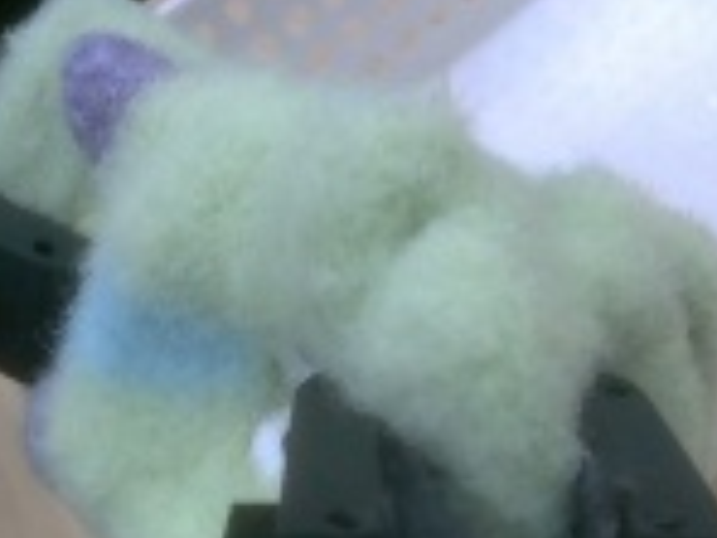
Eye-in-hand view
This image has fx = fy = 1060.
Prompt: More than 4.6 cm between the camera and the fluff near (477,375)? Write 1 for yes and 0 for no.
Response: 1

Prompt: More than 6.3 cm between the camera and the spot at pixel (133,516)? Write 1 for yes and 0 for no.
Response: 1

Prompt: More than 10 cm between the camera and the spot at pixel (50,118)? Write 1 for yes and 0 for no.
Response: 1

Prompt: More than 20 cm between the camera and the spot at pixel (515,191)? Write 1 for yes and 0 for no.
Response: 0

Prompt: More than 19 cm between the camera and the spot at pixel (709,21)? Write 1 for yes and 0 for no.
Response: 1

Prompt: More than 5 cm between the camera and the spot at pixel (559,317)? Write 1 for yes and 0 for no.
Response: 1

